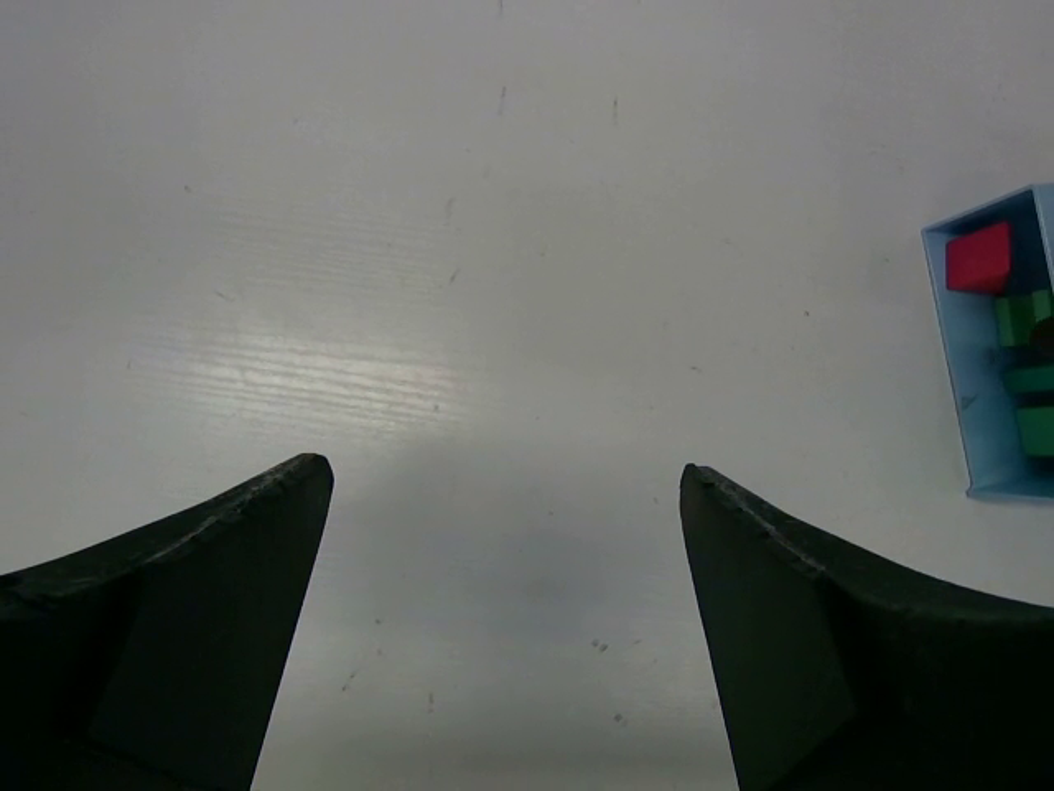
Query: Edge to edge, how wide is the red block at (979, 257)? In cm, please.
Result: 3.7 cm
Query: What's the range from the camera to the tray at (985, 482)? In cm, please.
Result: 39.0 cm
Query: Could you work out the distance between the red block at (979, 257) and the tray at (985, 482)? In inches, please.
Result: 5.3 in
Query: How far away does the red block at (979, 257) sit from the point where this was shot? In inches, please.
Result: 14.5 in
